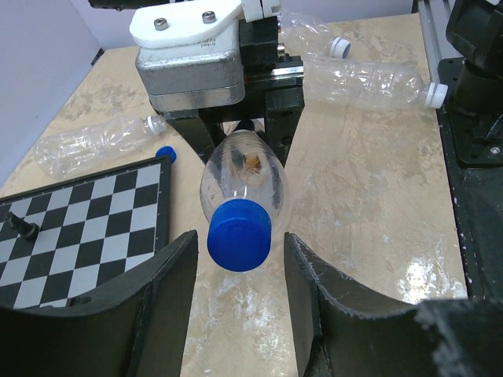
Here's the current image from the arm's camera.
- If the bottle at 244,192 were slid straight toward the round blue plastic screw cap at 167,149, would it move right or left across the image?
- left
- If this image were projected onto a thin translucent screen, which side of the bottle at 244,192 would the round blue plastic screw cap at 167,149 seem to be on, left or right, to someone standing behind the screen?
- right
